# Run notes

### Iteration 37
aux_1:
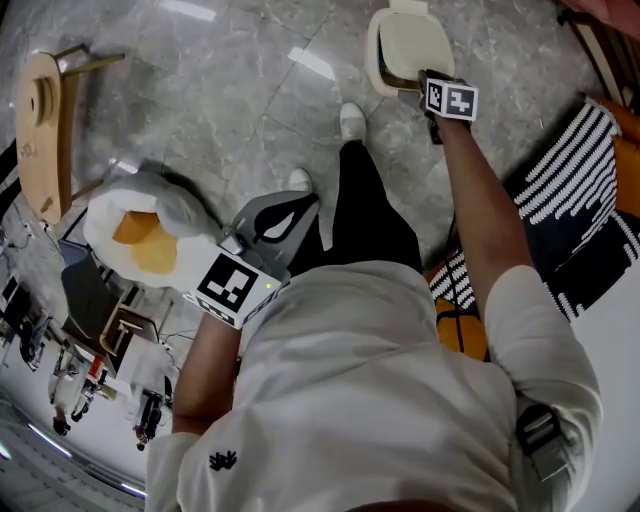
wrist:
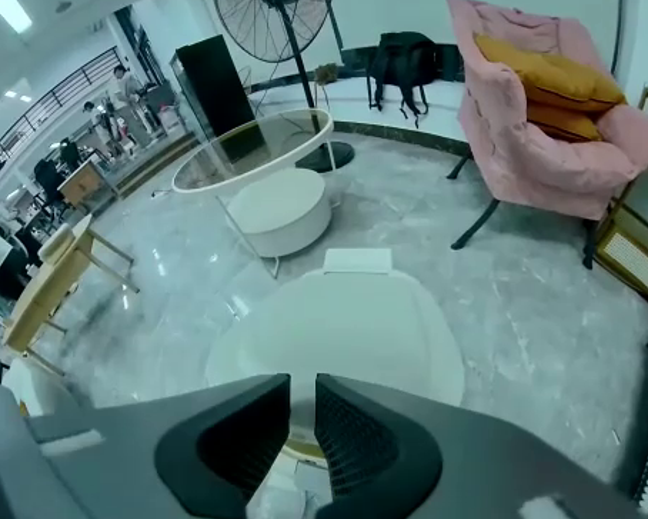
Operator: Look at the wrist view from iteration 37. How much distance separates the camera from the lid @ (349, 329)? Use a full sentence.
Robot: Measured from the camera, the lid @ (349, 329) is 233 millimeters away.

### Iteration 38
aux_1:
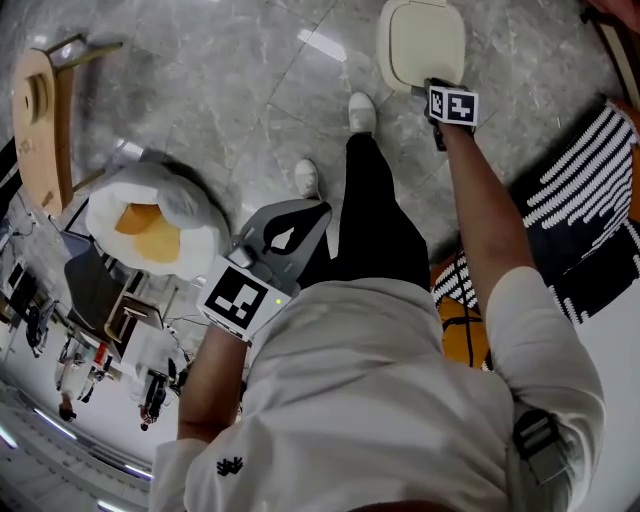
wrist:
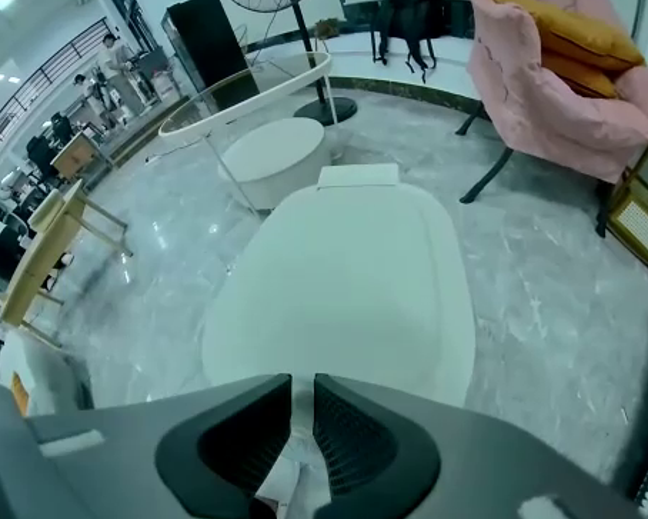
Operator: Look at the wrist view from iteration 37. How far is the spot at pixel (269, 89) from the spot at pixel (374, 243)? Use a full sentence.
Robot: Measured point to point, the spot at pixel (269, 89) and the spot at pixel (374, 243) are 2433 millimeters apart.
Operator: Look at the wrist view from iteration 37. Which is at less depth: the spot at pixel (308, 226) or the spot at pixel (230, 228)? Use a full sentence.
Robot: Of the spot at pixel (308, 226) and the spot at pixel (230, 228), the one in front from the camera's view is the spot at pixel (308, 226).
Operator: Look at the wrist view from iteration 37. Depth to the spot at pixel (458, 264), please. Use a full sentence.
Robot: Judging by eye, the spot at pixel (458, 264) is 729 millimeters from the camera.
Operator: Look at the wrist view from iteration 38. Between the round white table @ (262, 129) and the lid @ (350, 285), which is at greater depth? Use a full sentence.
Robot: Of the round white table @ (262, 129) and the lid @ (350, 285), the one farther from the camera is the round white table.
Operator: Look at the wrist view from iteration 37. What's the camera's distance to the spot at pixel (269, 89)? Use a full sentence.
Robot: Along the camera's viewing axis, the spot at pixel (269, 89) is 2093 millimeters out.
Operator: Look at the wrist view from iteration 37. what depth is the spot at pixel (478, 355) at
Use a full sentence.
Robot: The distance between the camera and the spot at pixel (478, 355) comes out to 529 millimeters.
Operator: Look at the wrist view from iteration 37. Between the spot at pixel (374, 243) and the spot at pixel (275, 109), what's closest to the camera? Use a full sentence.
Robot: Between the spot at pixel (275, 109) and the spot at pixel (374, 243), the nearer to the camera turns out to be the spot at pixel (374, 243).
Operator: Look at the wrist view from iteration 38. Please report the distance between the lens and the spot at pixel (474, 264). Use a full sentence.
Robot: In camera coordinates, the spot at pixel (474, 264) has a depth of 579 millimeters.
